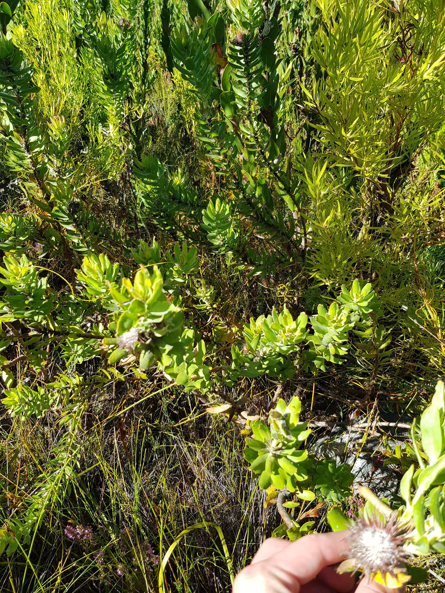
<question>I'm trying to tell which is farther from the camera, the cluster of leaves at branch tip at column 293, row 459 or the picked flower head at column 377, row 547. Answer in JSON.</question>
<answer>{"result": "cluster of leaves at branch tip"}</answer>
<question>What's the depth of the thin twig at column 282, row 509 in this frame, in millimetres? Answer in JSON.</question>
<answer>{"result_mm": 491}</answer>
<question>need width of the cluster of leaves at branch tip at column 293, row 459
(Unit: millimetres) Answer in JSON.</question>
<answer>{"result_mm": 57}</answer>
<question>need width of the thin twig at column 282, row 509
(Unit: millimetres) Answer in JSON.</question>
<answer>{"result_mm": 8}</answer>
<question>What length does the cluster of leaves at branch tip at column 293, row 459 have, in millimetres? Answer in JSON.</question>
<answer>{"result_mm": 90}</answer>
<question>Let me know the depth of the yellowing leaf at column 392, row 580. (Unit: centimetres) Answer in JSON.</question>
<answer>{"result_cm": 29.7}</answer>
